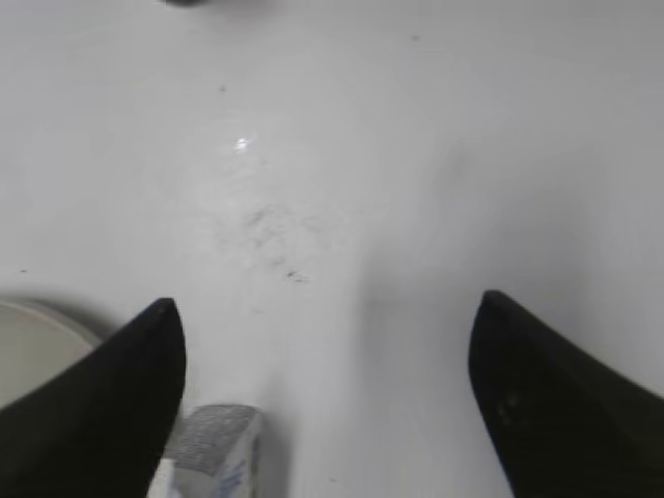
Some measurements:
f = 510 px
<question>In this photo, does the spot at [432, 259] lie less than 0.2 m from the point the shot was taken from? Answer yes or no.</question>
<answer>no</answer>
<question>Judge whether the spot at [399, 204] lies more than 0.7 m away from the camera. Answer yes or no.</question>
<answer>no</answer>
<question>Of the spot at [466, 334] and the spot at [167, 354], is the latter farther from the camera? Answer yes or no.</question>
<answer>no</answer>
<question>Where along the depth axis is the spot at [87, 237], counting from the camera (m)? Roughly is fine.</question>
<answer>0.30 m</answer>
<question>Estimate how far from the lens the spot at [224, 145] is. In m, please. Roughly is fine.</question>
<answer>0.30 m</answer>
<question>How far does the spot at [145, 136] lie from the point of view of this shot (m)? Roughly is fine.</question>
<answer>0.30 m</answer>
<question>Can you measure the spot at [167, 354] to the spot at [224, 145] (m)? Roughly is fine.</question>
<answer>0.20 m</answer>
